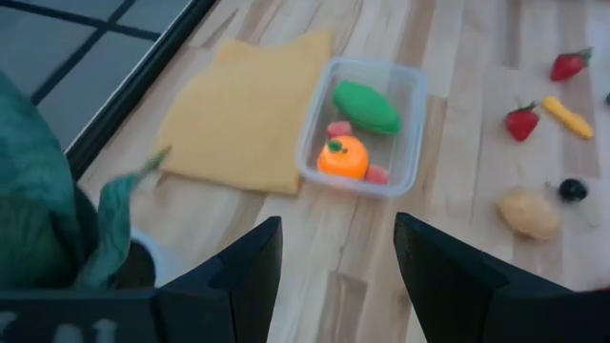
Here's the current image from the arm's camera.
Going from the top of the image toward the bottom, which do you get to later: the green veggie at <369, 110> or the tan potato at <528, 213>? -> the tan potato
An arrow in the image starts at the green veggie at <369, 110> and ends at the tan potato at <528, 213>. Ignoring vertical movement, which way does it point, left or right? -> right
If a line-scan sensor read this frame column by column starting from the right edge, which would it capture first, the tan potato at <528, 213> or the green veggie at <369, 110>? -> the tan potato
